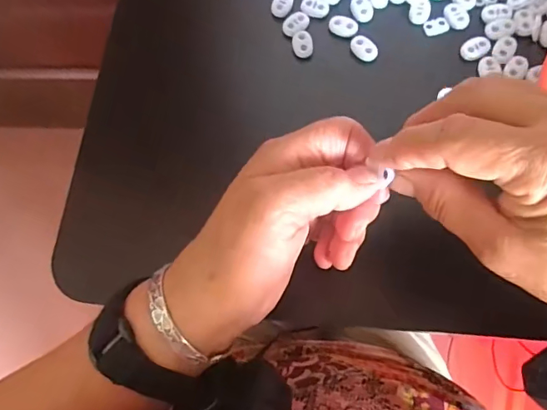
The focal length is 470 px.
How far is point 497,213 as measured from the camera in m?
0.19

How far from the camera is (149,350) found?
21.5cm

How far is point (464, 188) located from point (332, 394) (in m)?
0.17

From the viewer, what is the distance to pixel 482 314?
0.31 metres

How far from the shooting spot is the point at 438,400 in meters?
0.32

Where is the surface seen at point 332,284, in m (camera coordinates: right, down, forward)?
(0.051, 0.067, 0.392)

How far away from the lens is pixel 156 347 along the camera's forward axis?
0.21 m

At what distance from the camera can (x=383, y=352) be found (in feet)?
1.30

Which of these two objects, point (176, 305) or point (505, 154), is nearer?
point (505, 154)

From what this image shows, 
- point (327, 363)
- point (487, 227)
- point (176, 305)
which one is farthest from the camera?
point (327, 363)

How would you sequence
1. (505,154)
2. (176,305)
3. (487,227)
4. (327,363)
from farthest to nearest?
(327,363) > (176,305) > (487,227) > (505,154)

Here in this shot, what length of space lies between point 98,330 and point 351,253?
0.13 meters

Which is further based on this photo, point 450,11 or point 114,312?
point 450,11

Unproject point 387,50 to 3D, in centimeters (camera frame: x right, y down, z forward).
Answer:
(8.9, -11.9, 35.6)

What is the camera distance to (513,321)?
11.53 inches

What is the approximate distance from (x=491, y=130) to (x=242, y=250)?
109mm

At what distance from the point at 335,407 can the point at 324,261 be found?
102 mm

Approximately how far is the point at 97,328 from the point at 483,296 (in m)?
0.24

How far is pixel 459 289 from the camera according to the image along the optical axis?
327 mm

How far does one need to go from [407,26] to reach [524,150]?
0.23 m

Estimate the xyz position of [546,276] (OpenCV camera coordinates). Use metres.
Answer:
(0.108, 0.028, 0.180)

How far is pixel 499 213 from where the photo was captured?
0.19 metres
